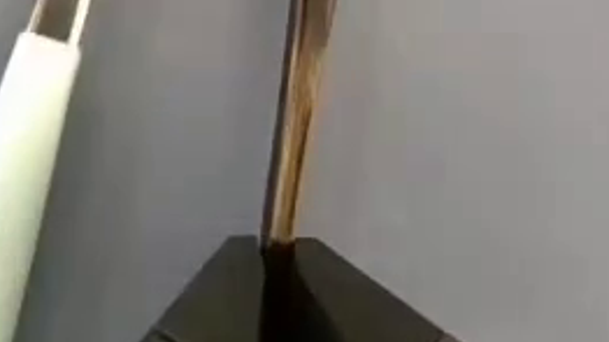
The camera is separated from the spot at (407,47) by 11.4cm.
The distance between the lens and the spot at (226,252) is 9.9cm.
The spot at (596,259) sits 12.9cm from the camera.
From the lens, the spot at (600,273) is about 13.0cm away.
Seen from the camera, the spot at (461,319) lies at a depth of 12.4cm.
